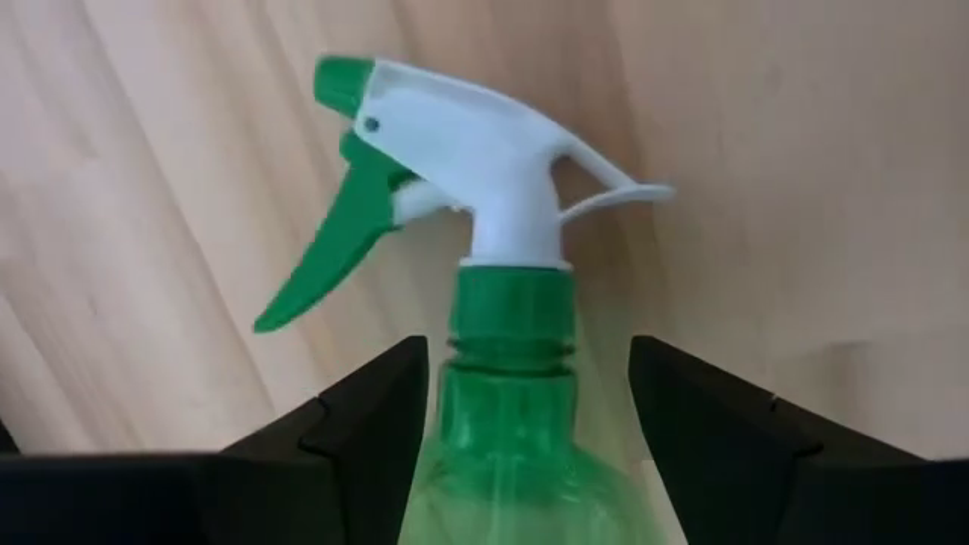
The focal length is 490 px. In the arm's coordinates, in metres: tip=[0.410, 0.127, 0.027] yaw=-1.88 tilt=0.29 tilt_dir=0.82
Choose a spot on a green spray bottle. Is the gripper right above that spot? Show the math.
Green spray bottle: pixel (507, 424)
Going straight down, the gripper lands at: (533, 362)
Error right in the picture ≈ -0.005 m
Error up in the picture ≈ -0.012 m
Picture right, in the arm's axes = (cos(yaw), sin(yaw)) = (cos(-1.88), sin(-1.88)) = (-0.304, -0.953)
Picture up, in the arm's axes = (-sin(yaw), cos(yaw)) = (0.953, -0.304)
Move = error right * picture right + error up * picture up = -0.005 * (-0.304, -0.953) + (-0.012) * (0.953, -0.304) = (-0.010, 0.008) m
Goal = tip + move = (0.410, 0.127) + (-0.010, 0.008) = (0.400, 0.135) m
Distance to move = sqrt((-0.010)^2 + 0.008^2) = 0.013 m
Lined up (within 0.02 m)? 0.013 < 0.02, so yes
